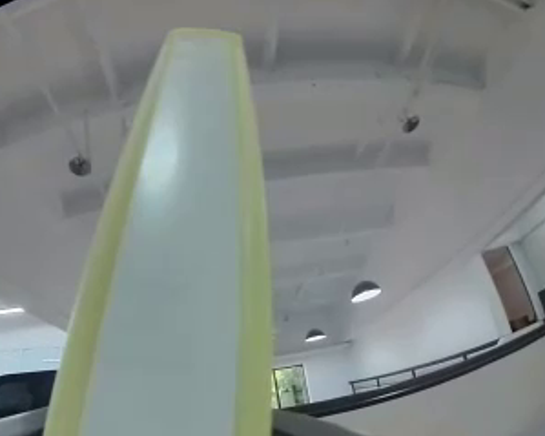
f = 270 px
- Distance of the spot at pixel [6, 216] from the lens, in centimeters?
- Approx. 201.2 centimeters
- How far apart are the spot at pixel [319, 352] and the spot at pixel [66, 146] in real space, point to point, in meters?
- Approx. 6.717 meters
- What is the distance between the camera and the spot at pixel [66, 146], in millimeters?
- Approx. 2377 millimeters
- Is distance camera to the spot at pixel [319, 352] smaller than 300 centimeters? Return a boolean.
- False
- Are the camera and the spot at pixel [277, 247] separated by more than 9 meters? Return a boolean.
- False
